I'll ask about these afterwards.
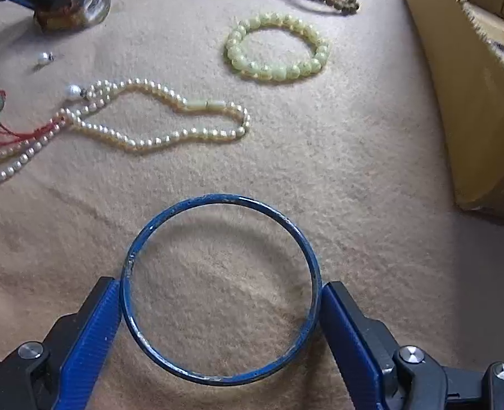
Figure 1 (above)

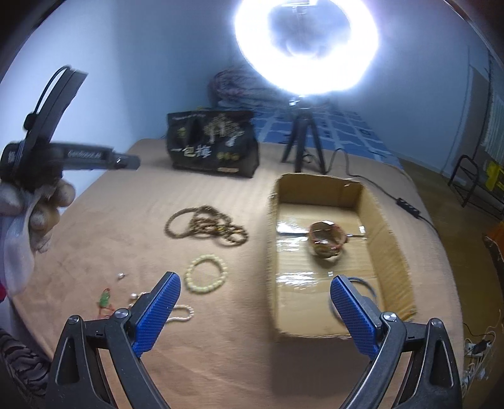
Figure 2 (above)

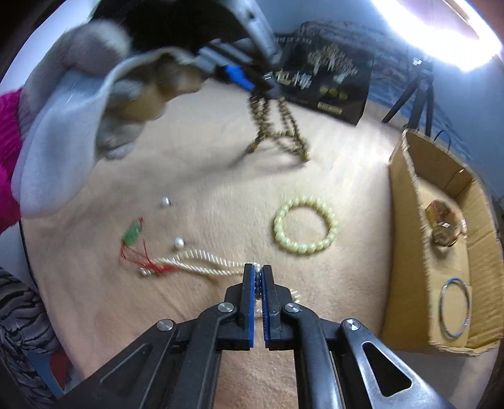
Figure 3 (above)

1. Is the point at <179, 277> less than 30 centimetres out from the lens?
yes
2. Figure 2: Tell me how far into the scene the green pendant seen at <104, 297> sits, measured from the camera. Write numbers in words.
twenty-two centimetres
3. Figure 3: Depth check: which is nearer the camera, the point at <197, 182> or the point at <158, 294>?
the point at <158, 294>
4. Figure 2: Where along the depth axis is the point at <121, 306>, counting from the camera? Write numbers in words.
twenty-one centimetres
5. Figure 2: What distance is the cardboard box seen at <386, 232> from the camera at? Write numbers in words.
twenty-four centimetres
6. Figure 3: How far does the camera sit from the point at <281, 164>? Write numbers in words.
twenty-three centimetres
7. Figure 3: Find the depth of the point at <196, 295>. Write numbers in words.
fourteen centimetres
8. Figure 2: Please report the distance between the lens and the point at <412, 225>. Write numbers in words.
thirty-two centimetres
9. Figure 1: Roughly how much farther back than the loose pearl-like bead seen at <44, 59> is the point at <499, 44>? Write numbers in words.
four centimetres
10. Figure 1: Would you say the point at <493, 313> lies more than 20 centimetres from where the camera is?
no
